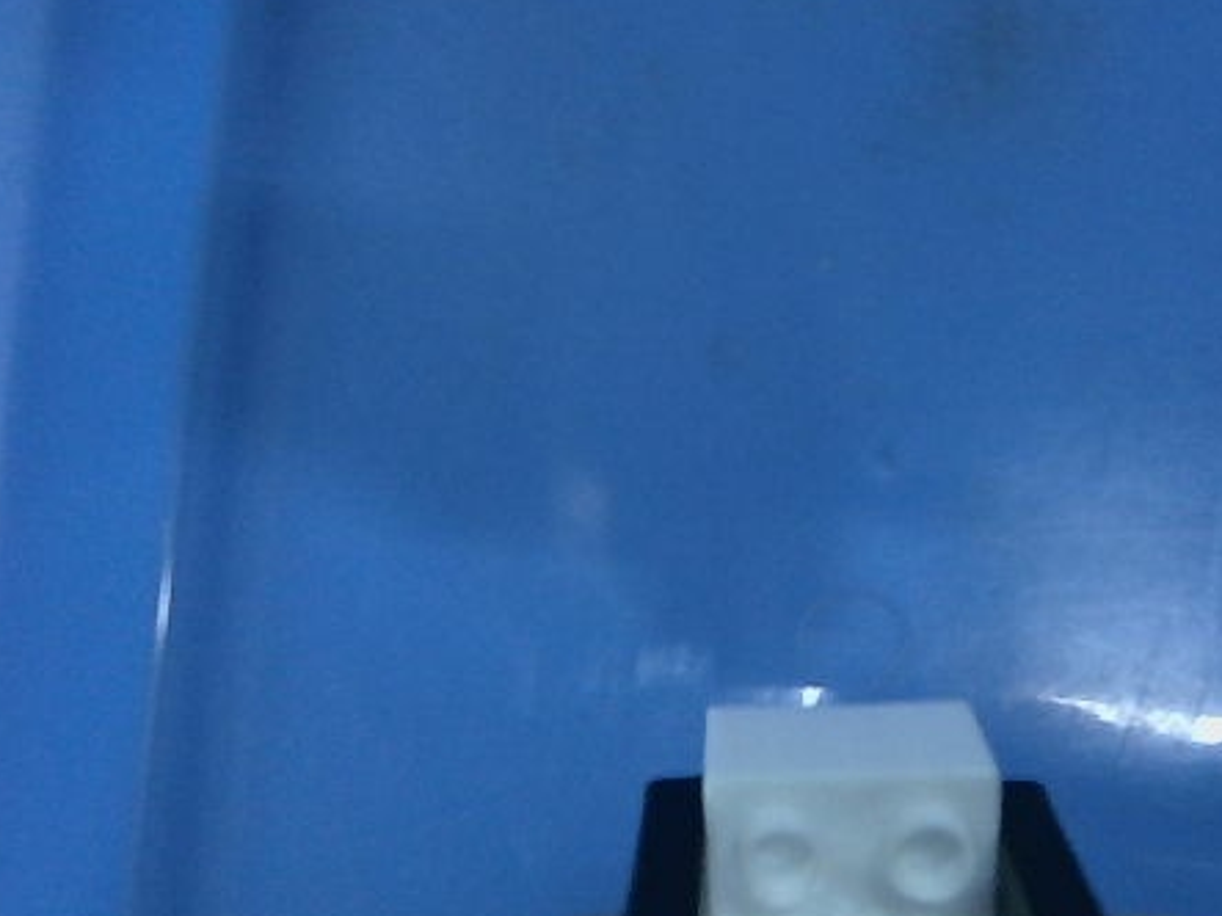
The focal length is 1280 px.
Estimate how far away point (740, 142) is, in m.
0.195
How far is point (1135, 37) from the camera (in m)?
0.192
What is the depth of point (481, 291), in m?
0.198
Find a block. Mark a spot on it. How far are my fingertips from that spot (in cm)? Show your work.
Where the fingertips would meet: pixel (856, 847), depth ≈ 16.0 cm
Block: pixel (850, 812), depth ≈ 13.2 cm
Forward = object depth - fingertip depth = 13.2 - 16.0 = -2.8 cm
Right of the fingertips ≈ -0.3 cm
Down from the fingertips ≈ -1.4 cm
Straight-line distance = sqrt(forward^2 + right^2 + down^2) = sqrt((-2.8)^2 + (-0.3)^2 + (-1.4)^2) = 3.1 cm
